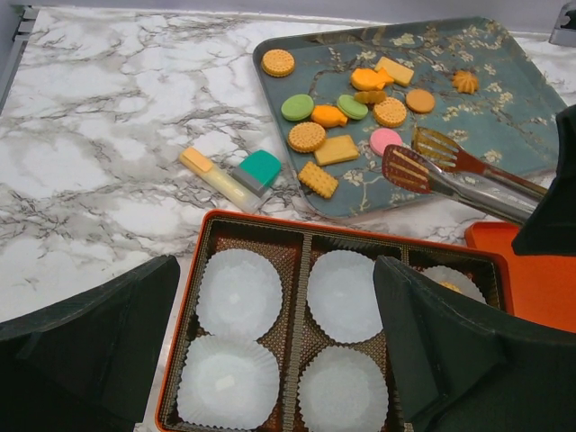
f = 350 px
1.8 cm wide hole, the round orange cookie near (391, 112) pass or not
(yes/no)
no
